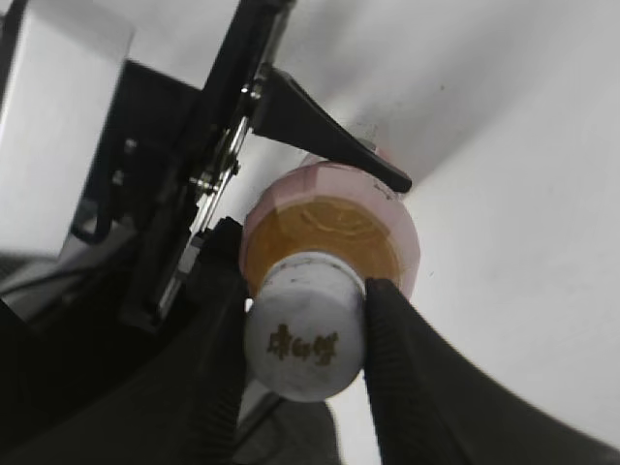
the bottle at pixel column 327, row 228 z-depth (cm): 13
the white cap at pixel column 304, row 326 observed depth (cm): 10
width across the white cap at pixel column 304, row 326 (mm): 25
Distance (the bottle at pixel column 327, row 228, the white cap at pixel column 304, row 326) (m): 0.04
